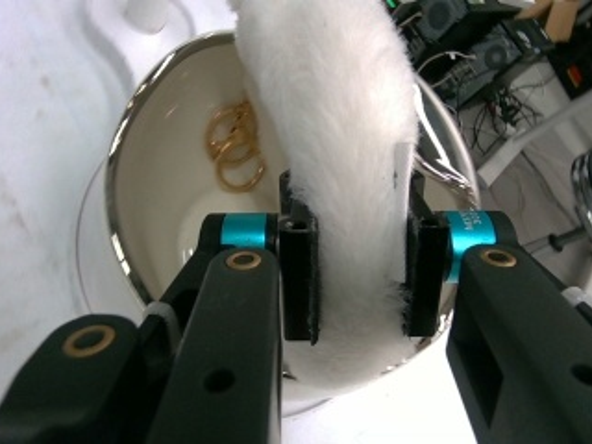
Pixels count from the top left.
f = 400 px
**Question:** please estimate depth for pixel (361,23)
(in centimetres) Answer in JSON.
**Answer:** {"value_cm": 9.8}

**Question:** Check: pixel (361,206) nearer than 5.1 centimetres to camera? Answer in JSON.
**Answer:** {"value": false}

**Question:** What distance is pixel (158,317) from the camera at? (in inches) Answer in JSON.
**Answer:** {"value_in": 2.7}

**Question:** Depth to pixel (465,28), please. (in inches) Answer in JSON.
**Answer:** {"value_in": 52.5}

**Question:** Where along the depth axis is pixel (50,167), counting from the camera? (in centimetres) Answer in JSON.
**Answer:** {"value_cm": 18.9}

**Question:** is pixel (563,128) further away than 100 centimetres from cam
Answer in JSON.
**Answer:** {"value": true}

